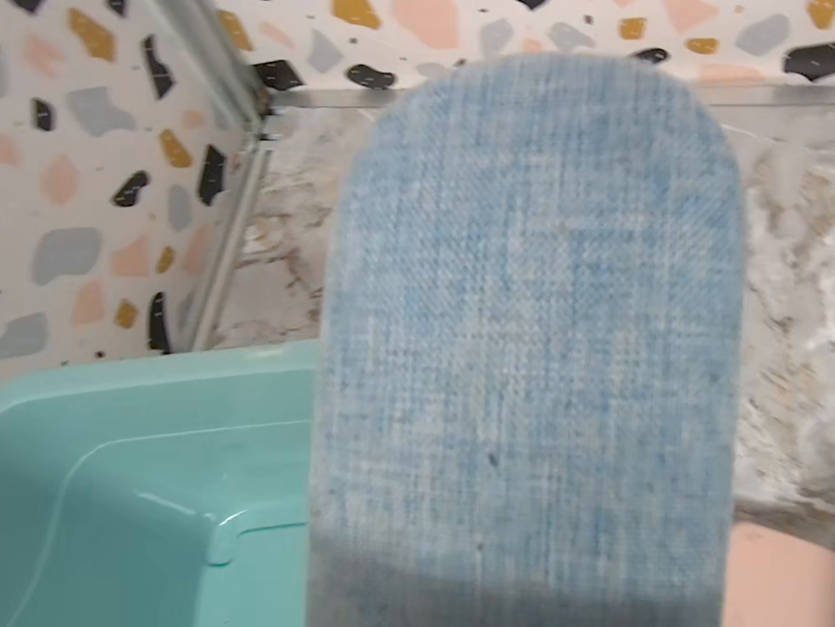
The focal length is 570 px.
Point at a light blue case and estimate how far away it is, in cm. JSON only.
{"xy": [531, 349], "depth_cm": 7.0}
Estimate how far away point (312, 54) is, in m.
0.522
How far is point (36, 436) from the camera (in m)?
0.264
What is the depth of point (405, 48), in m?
0.505
